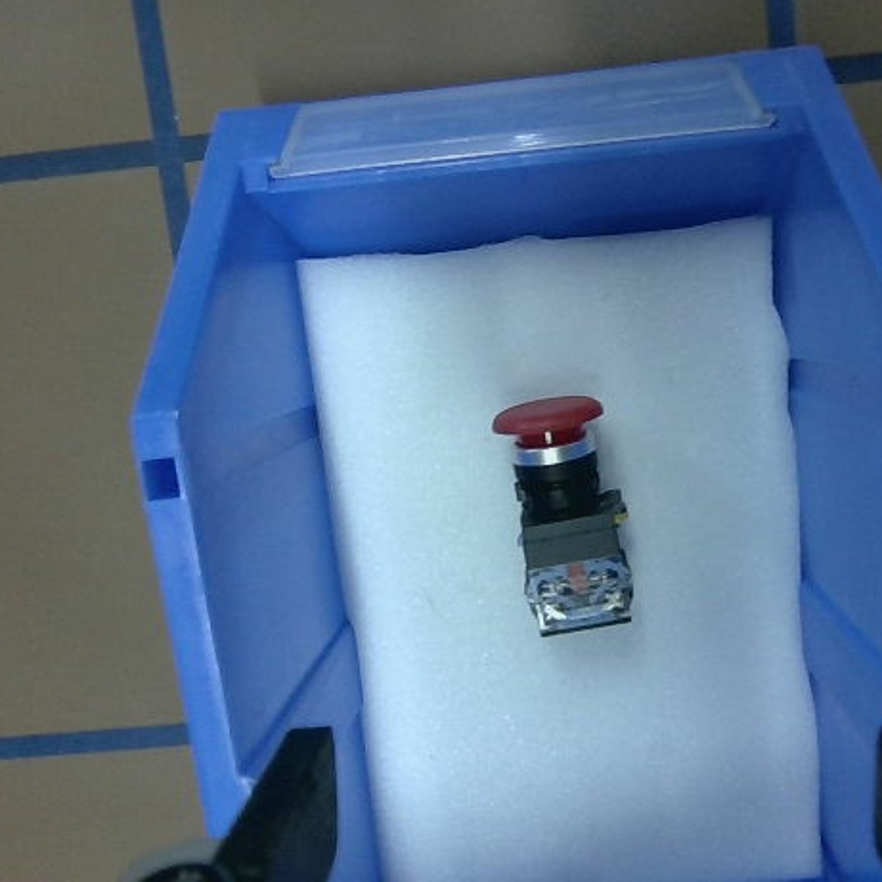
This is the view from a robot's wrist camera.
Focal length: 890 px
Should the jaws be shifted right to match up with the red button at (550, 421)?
nope
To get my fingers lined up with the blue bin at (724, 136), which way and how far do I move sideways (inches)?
right 1.6 inches
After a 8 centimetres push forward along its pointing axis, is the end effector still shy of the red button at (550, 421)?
yep
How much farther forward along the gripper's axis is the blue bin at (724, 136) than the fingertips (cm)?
approx. 13.0 centimetres
